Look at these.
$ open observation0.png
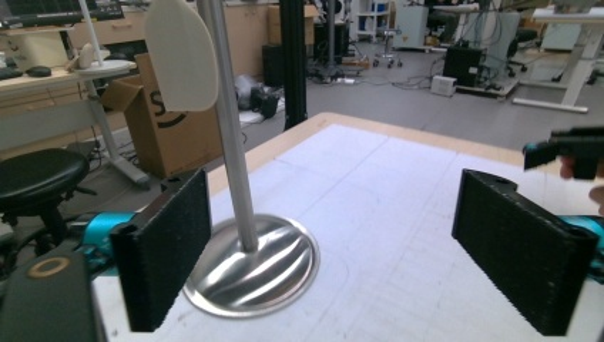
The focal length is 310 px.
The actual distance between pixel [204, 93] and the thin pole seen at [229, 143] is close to 0.068 m.
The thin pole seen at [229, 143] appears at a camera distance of 0.267 m.
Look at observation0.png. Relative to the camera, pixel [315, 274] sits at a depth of 0.315 m.
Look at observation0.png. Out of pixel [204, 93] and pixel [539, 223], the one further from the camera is pixel [204, 93].
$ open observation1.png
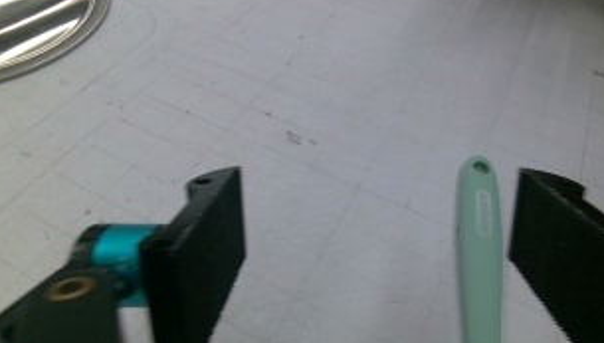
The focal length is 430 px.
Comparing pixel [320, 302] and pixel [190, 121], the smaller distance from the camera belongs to pixel [320, 302].
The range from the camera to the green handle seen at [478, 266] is 0.171 m.
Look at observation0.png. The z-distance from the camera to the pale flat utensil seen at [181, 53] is 0.193 m.
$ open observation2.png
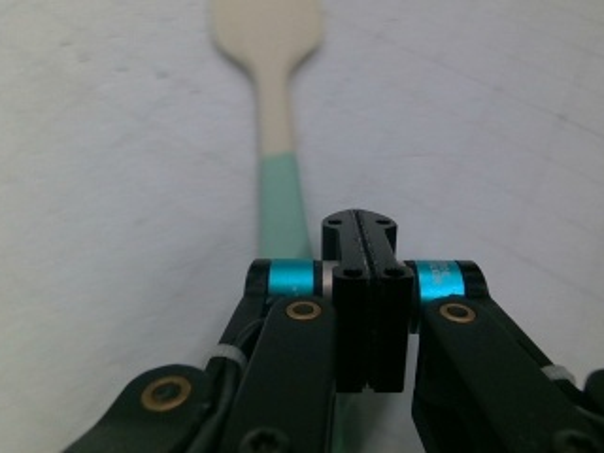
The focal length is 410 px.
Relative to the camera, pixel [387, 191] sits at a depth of 0.126 m.
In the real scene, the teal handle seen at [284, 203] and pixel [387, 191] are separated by 0.032 m, point to point.
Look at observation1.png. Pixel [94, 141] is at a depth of 0.212 m.
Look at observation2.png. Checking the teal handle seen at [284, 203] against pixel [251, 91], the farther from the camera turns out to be pixel [251, 91].
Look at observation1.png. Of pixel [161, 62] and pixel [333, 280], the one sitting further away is pixel [161, 62].
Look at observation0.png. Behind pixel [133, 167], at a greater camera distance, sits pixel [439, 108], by 0.872 m.
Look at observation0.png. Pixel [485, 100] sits 2.808 m from the camera.
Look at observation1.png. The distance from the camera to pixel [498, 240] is 0.179 m.
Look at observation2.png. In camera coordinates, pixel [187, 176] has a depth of 0.127 m.
